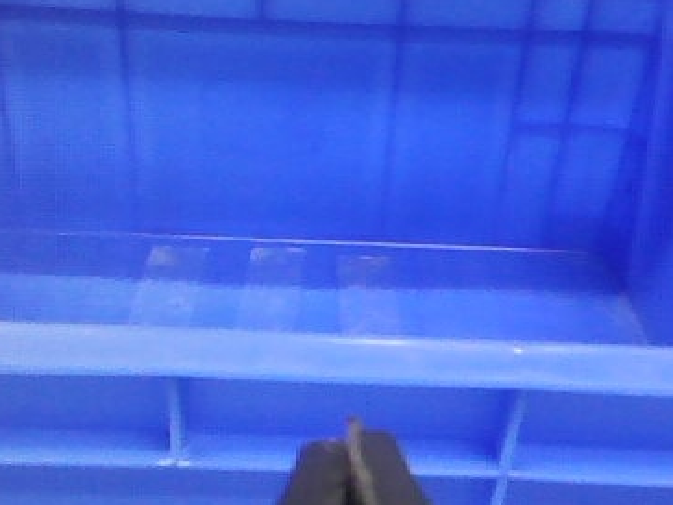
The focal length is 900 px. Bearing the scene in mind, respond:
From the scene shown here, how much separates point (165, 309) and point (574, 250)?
0.222 metres

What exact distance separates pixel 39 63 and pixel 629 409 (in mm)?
360

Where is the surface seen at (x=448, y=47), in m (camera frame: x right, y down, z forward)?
(0.054, -0.100, 0.440)

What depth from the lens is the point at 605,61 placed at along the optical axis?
44.5cm

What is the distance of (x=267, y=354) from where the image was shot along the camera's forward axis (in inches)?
6.34

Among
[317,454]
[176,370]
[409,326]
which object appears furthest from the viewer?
[409,326]

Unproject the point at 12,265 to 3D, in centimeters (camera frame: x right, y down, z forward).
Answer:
(-16.6, 0.7, 46.6)

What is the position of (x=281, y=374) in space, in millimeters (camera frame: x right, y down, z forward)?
(-10, 21, 159)

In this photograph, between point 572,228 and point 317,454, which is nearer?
point 317,454

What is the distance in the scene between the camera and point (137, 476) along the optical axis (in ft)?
0.607

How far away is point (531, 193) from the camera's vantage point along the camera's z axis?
480mm

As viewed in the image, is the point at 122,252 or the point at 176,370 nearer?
the point at 176,370

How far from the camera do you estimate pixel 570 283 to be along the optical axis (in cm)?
47.2

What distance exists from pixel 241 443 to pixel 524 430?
0.182 ft

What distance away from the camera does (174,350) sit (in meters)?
0.160

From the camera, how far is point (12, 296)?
44.5 centimetres

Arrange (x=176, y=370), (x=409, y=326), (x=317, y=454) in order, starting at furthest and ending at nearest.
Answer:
(x=409, y=326) > (x=176, y=370) > (x=317, y=454)

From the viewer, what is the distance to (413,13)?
1.416 ft

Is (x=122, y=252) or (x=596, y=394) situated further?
(x=122, y=252)

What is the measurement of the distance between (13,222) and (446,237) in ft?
0.767

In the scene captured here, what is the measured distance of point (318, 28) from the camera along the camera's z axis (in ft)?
1.428

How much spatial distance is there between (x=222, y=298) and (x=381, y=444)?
1.134 ft

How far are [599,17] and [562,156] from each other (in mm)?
72
